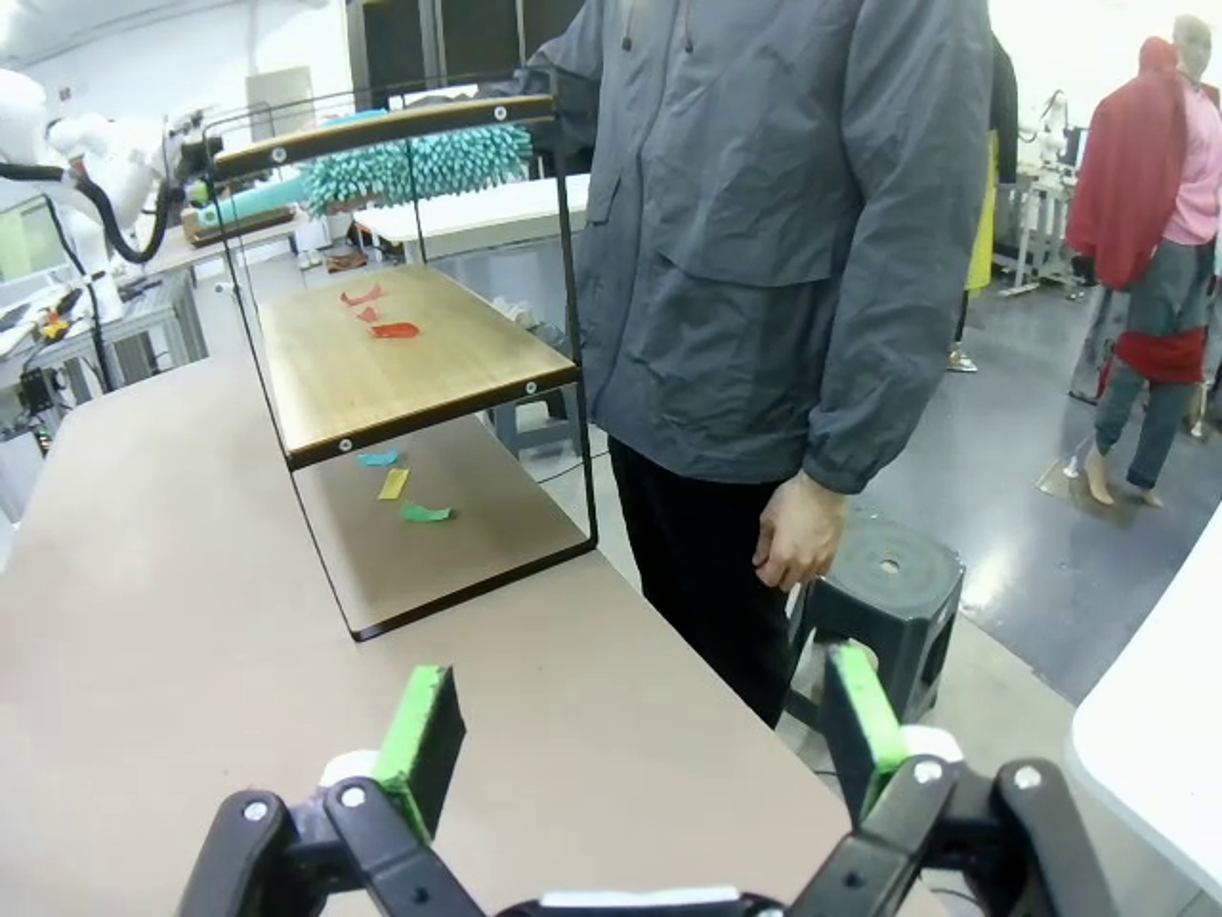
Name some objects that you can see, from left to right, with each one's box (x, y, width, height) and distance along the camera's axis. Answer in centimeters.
- white table: [0, 359, 848, 558], 47.5 cm
- white table: [353, 176, 237, 84], 179.1 cm
- yellow paper scrap: [378, 468, 31, 33], 66.4 cm
- dark green plastic stool: [787, 516, 177, 214], 109.3 cm
- clothed mannequin: [1067, 17, 155, 489], 139.1 cm

